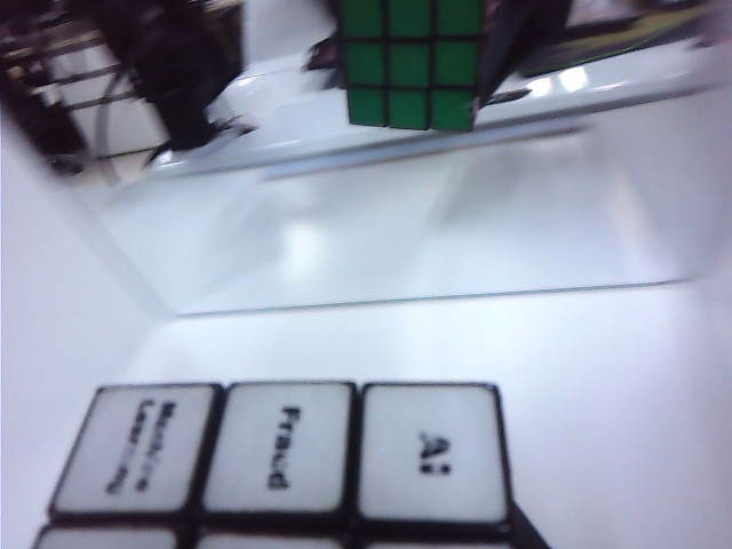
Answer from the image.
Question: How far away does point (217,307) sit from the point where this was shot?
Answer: Its depth is about 213 mm.

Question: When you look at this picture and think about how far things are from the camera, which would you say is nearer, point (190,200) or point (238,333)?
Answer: Point (238,333) is closest.

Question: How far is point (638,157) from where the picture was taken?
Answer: It's roughly 204 mm from the lens.

